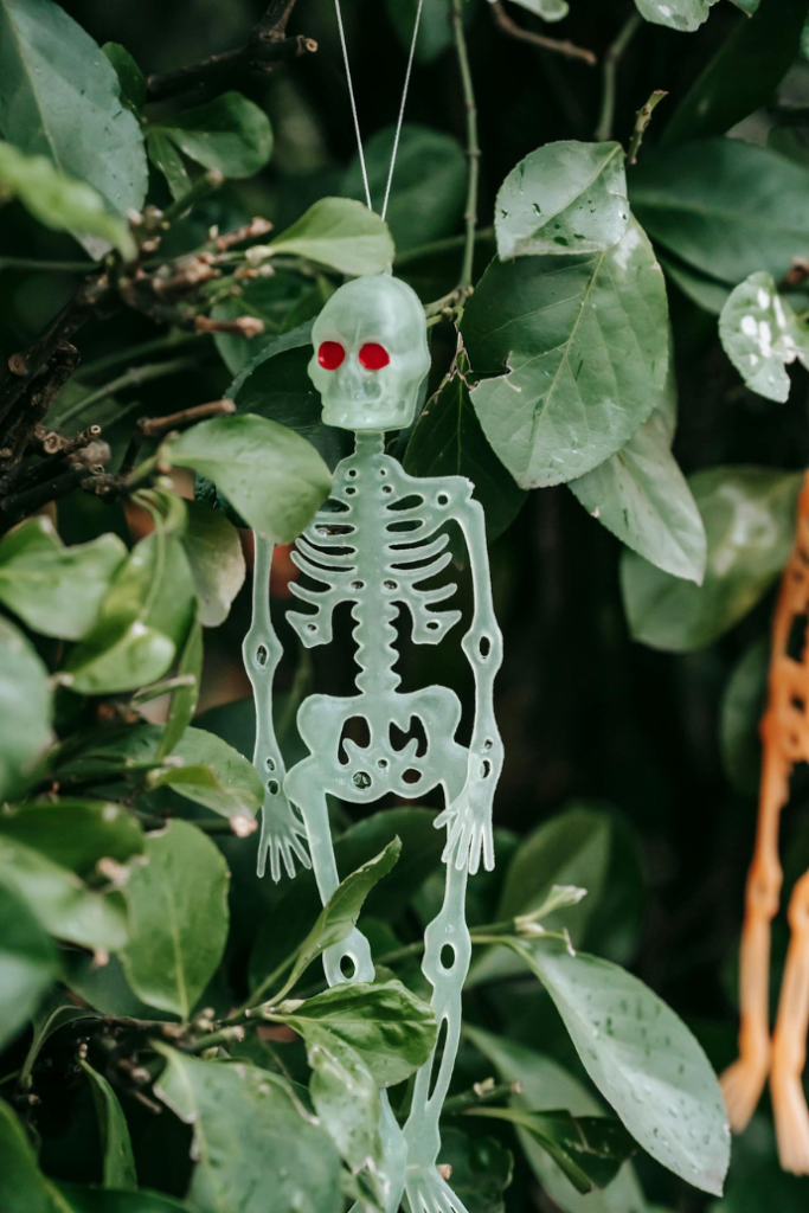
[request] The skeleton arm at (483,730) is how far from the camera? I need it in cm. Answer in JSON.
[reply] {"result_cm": 36.0}
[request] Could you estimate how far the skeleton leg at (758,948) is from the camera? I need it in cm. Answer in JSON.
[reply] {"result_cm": 47.4}
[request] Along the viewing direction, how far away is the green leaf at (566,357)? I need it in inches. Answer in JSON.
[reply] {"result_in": 14.9}
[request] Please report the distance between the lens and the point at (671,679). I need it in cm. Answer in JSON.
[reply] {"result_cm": 58.3}
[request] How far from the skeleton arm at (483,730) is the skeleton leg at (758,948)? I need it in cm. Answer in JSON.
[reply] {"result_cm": 16.9}
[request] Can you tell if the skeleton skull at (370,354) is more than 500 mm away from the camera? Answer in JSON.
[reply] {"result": false}
